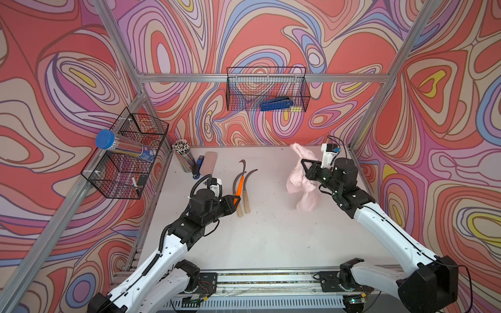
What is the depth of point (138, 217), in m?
0.941
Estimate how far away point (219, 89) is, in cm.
97.1
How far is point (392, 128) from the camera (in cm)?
88.9
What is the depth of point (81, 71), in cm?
62.7
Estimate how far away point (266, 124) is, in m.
1.148
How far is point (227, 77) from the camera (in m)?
0.880
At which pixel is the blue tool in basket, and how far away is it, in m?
(285, 103), 0.875 m
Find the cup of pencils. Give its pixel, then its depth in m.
(181, 148), 0.966 m
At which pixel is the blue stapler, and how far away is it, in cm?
(200, 158), 111.7 cm
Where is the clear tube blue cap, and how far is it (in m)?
(105, 139), 0.635 m
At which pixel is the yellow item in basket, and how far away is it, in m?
(293, 109), 0.860 m
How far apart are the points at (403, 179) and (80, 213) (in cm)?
124.7
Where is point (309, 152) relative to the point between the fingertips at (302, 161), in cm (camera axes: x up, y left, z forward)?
3.5, -2.4, -1.6
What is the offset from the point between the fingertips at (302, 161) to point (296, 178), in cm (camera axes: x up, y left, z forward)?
-6.4, 3.1, -3.0
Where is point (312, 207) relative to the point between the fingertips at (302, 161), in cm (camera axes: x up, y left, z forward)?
-19.2, -5.4, 3.1
